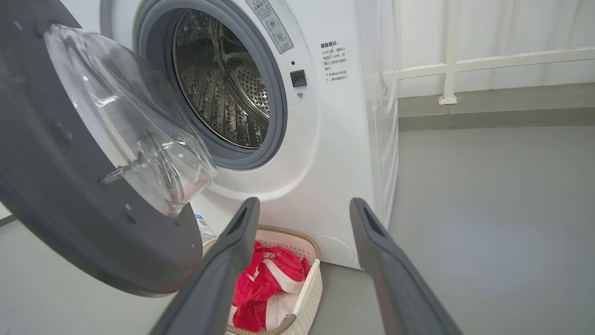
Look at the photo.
Measured from the camera, the farther of the low wall ledge at [487, 112] and the basket at [311, 279] is the low wall ledge.
Seen from the camera, of the spot at [543, 319] and the spot at [364, 119] the further one is the spot at [543, 319].
The distance from the basket at [311, 279] to the low wall ledge at [487, 112] is 1045 millimetres.
The straight-line distance between the spot at [351, 72] and the clothes at [265, 279] is 434 millimetres.
In camera coordinates, the clothes at [265, 279] has a depth of 503 millimetres.
The distance between the lens and the spot at [40, 266] is 963 millimetres.
